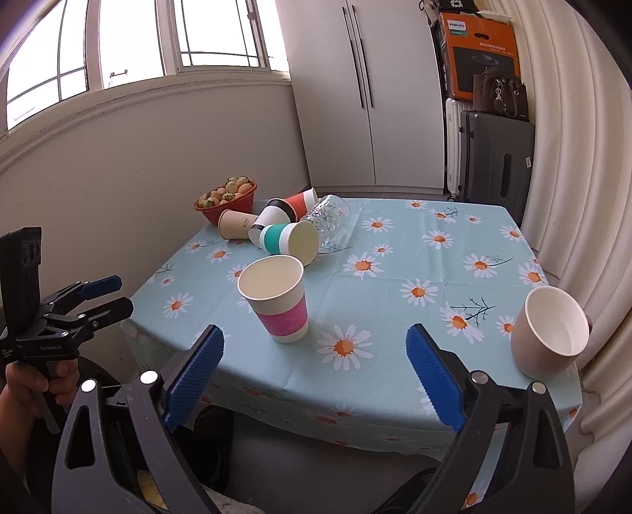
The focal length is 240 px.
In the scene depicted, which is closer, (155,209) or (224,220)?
(224,220)

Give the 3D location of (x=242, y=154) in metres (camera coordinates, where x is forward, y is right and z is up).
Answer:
(1.125, -0.361, 0.561)

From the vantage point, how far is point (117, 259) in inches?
23.46

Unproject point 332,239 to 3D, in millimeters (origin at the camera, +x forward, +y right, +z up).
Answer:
(471, 38, 46)

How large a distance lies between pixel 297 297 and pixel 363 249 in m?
0.212

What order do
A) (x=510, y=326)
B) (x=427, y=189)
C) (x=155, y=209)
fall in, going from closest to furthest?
1. (x=510, y=326)
2. (x=155, y=209)
3. (x=427, y=189)

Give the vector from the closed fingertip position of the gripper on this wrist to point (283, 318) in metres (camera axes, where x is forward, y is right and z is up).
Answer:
(0.130, -0.033, -0.024)

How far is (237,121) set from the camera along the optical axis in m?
1.042

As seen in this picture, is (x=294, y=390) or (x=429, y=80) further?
(x=429, y=80)

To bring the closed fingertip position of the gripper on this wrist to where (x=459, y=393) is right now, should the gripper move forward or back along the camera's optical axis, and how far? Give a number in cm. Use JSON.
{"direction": "back", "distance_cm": 6.8}

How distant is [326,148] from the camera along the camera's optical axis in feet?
5.325

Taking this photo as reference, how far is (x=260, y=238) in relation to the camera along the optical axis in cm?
44.1

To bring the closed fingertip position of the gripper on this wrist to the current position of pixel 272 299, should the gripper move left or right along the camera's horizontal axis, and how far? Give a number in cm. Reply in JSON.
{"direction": "left", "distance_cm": 4.1}

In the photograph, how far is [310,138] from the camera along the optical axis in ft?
5.268

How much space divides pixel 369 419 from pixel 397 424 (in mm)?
30

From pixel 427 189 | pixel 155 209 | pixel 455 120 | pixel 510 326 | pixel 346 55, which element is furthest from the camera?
pixel 427 189

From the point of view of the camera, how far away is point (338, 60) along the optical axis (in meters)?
1.170

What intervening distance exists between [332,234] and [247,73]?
1195mm

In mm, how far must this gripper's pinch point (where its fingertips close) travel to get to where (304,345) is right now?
170

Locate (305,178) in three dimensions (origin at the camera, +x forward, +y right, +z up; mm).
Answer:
(1811, -54, 657)

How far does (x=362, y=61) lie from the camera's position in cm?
112.9

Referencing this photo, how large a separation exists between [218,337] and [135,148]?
0.846 metres

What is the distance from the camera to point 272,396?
0.258 m

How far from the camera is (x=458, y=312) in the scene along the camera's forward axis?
0.902 feet

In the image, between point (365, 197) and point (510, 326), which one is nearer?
point (510, 326)

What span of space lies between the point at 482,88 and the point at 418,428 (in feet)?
4.334

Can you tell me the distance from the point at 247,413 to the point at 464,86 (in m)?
1.600
